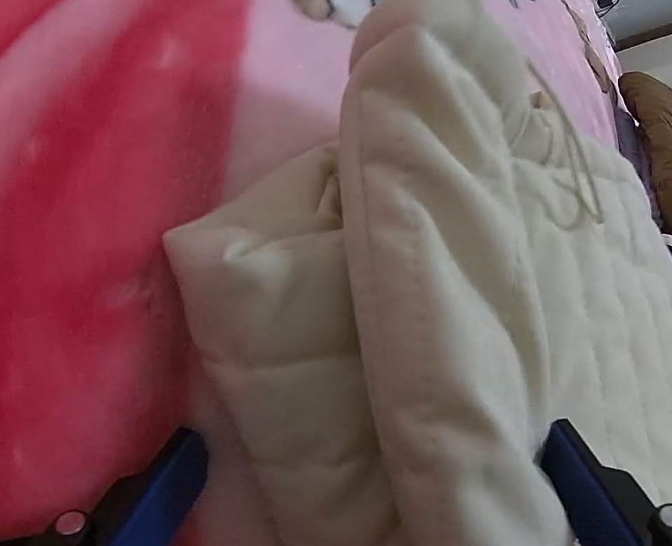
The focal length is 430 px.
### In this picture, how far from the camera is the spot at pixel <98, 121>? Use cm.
Estimated at 9.4 centimetres.

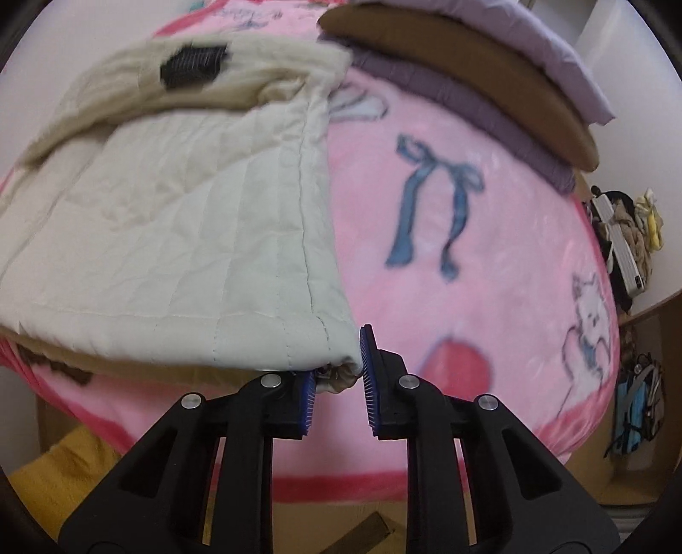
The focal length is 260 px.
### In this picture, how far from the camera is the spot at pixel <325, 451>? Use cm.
Estimated at 14.6 centimetres.

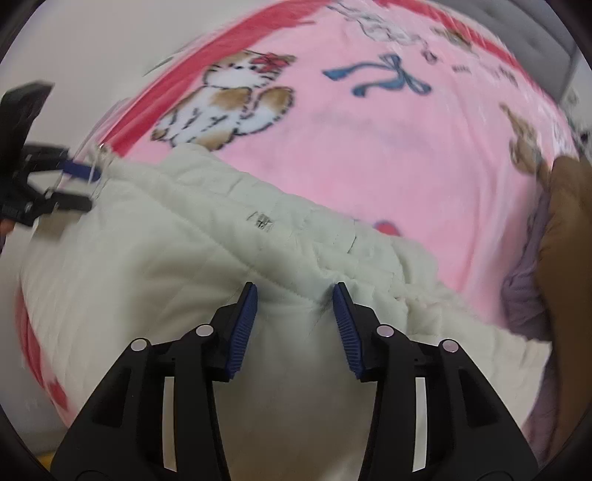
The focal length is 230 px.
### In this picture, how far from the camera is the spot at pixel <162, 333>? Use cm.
Estimated at 10.8 centimetres.

